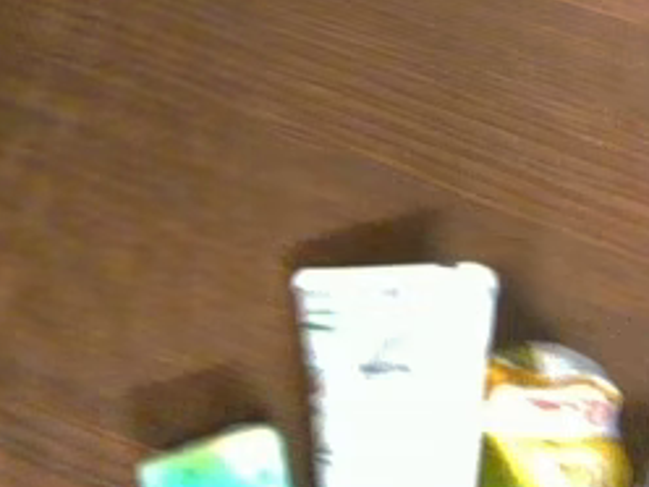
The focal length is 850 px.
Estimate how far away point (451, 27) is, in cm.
39.5
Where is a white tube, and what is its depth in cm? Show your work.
Location: (399, 318)
Endpoints: (315, 425), (480, 425)
Size in the image = 480 − 315 = 165 px
True size ≈ 6.1 cm
Depth = focal length × true size ÷ size in the image = 850 × 6.1 ÷ 165 = 31.4 cm
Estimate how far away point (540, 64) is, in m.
0.388
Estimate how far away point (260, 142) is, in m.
0.382
